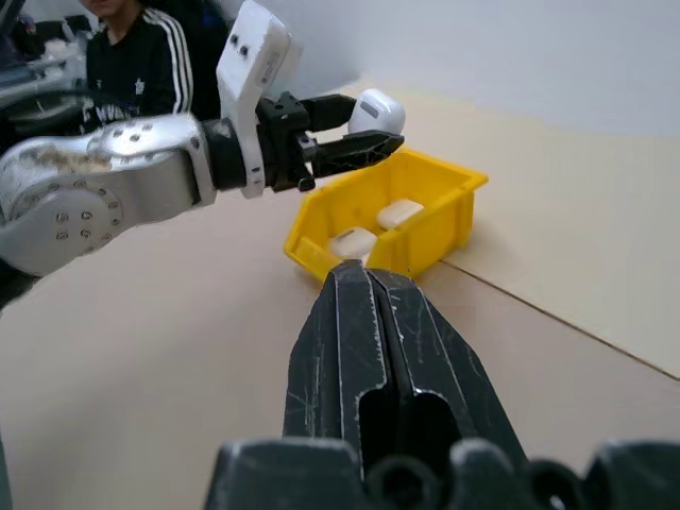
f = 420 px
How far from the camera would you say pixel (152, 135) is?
26.2 cm
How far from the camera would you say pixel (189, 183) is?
27.5 cm
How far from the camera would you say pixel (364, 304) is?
7.2 cm
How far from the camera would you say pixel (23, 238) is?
23.3 cm
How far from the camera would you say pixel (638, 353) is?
30.8 cm
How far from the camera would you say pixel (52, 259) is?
24.8 cm
